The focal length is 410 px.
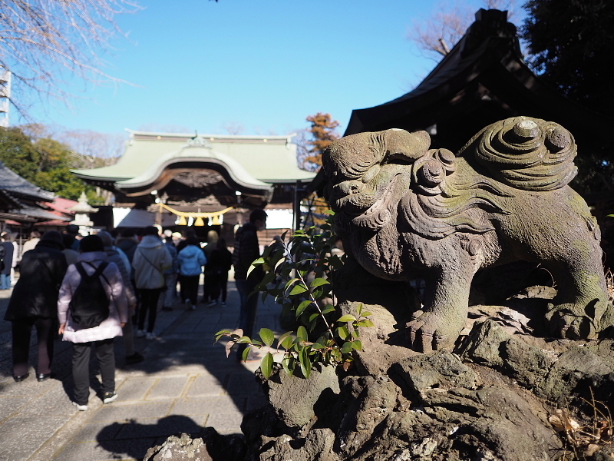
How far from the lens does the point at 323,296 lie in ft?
6.49

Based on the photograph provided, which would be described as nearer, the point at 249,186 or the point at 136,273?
the point at 136,273

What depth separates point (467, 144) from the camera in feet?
5.67

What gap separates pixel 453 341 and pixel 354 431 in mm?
499

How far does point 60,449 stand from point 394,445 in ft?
8.24

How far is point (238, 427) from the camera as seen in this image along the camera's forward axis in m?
3.01

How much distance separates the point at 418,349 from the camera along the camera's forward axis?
5.01 feet

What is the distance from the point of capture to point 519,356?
52.2 inches

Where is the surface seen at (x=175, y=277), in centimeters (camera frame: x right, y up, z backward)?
(-244, -87, -764)

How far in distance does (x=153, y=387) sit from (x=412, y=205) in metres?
3.20

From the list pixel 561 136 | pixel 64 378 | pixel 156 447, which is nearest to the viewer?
pixel 561 136

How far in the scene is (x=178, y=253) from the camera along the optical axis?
24.3 ft

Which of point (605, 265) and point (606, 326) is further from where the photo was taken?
point (605, 265)

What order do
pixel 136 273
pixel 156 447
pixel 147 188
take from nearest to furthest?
pixel 156 447
pixel 136 273
pixel 147 188

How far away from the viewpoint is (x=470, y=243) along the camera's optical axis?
159 cm

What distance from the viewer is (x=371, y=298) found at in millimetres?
1897

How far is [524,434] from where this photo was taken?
112 centimetres

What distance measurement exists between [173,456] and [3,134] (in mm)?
23641

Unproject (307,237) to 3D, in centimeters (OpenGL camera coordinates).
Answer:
(0, -4, -212)

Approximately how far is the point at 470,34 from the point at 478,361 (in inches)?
129

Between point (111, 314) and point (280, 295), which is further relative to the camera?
point (111, 314)

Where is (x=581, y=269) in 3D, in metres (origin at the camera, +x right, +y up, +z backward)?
(1.05, -0.15, -1.58)

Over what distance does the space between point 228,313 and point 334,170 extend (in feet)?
19.7
